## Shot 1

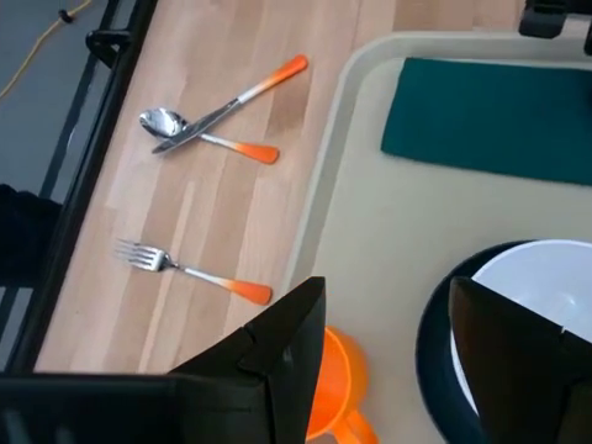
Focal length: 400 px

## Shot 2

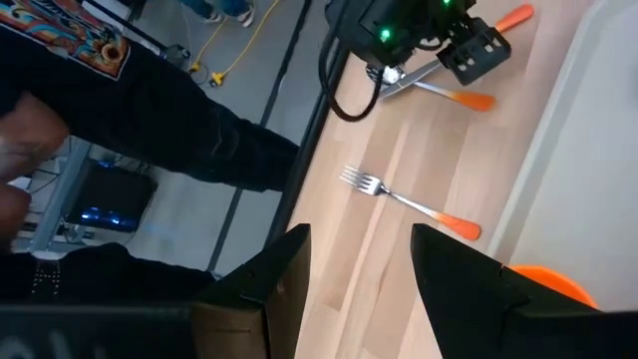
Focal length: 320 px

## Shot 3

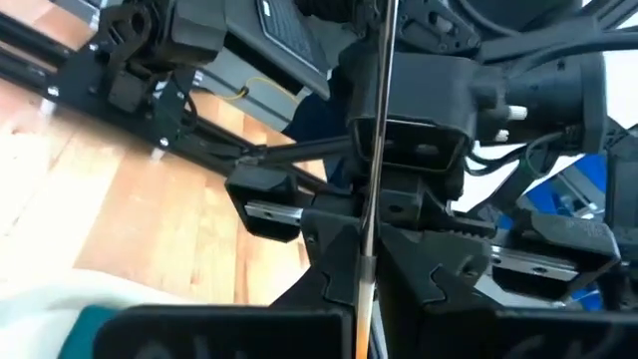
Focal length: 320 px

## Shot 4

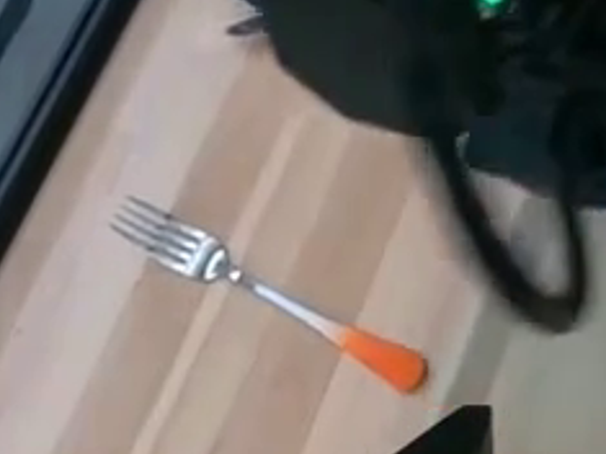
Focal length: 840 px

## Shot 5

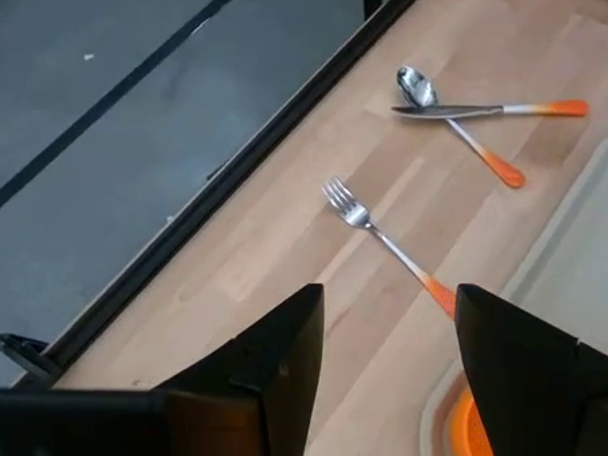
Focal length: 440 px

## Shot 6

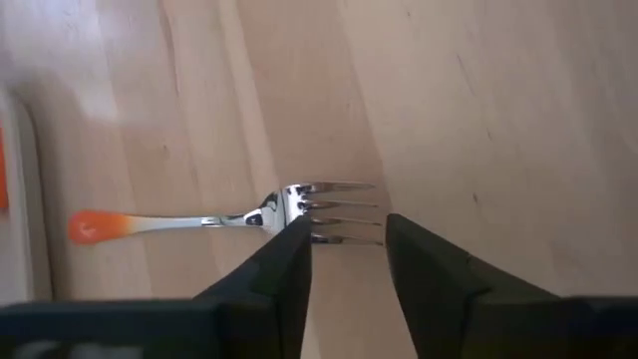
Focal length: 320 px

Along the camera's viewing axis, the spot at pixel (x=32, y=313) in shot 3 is 21.5cm out.
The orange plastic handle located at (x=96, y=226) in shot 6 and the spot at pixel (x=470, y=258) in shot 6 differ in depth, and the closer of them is the spot at pixel (x=470, y=258) in shot 6.
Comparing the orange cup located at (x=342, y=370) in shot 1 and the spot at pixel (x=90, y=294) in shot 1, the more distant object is the spot at pixel (x=90, y=294) in shot 1.
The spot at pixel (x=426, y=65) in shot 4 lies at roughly 20.9cm from the camera.
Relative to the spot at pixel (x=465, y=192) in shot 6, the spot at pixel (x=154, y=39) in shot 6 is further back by 6.1cm.
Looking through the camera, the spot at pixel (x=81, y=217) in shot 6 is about 19.4cm away.
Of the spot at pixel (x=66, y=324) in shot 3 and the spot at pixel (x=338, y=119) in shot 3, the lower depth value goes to the spot at pixel (x=66, y=324) in shot 3.
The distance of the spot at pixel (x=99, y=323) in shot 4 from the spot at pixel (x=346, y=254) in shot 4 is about 15.5cm.
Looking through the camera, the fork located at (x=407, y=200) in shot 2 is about 43.9cm away.
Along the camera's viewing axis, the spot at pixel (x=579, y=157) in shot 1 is 35.1cm out.
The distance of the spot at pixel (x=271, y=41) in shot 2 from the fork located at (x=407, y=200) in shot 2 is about 238.9cm.
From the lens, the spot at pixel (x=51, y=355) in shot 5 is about 46.2cm away.
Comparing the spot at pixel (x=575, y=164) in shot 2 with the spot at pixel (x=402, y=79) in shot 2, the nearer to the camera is the spot at pixel (x=575, y=164) in shot 2.
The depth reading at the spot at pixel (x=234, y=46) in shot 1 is 57.1cm.
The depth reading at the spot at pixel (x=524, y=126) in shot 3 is 18.9cm.
